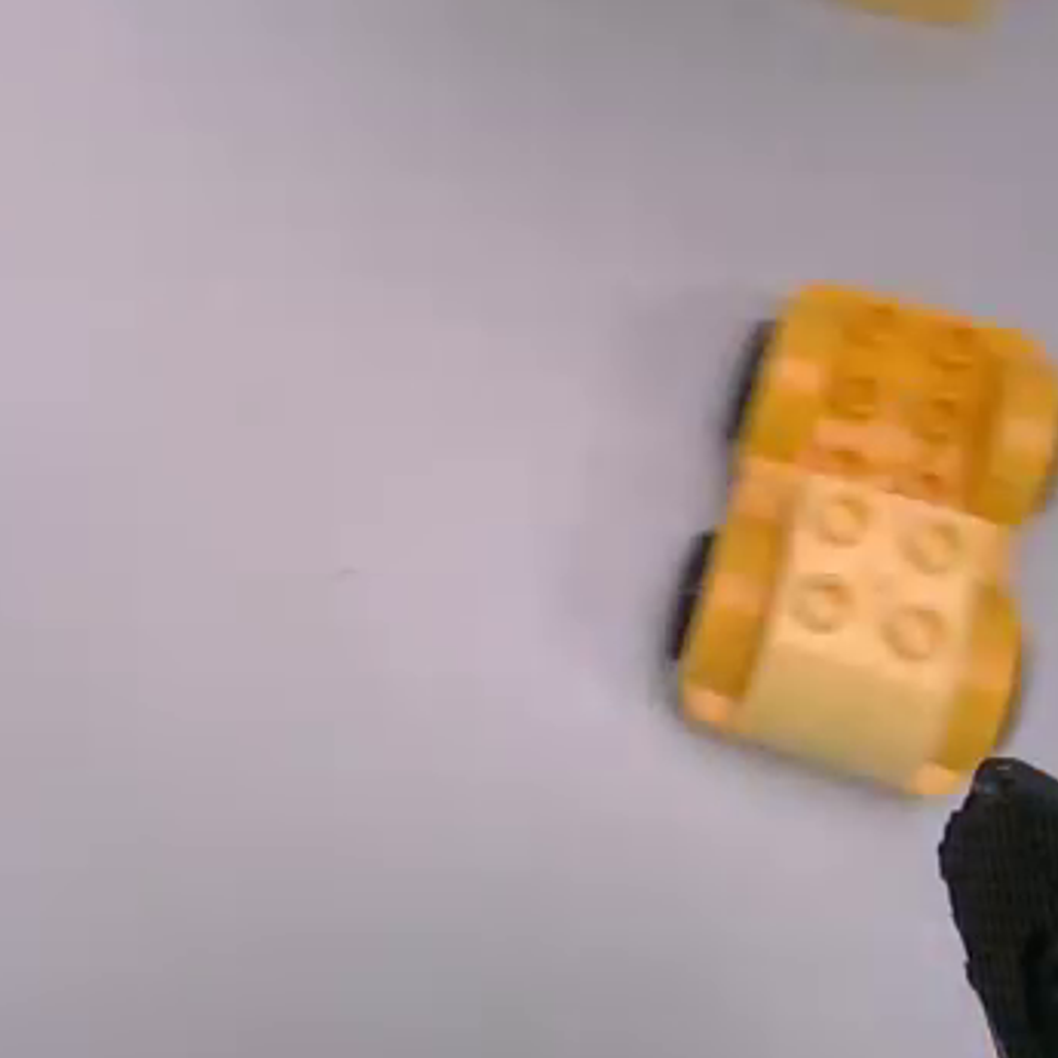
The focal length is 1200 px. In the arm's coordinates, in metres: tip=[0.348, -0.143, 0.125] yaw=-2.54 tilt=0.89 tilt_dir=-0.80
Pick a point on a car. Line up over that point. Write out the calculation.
Car: at (841, 630)
Where the gripper would land: (529, 875)
Error right in the image ≈ 0.060 m
Error up in the image ≈ 0.038 m
Image right, in the arm's axes = (cos(yaw), sin(yaw)) = (cos(-2.54), sin(-2.54)) = (-0.824, -0.566)
Image up, in the arm's axes = (-sin(yaw), cos(yaw)) = (0.566, -0.824)
Move = error right × image right + error up × image up = 0.060 × (-0.824, -0.566) + 0.038 × (0.566, -0.824) = (-0.028, -0.065) m
New position = tip + move = (0.348, -0.143) + (-0.028, -0.065) = (0.320, -0.208) m
Length of the move = √((-0.028)² + (-0.065)²) = 0.071 m
Lined up before the move (within 0.02 m)? 0.071 ≥ 0.02, so no
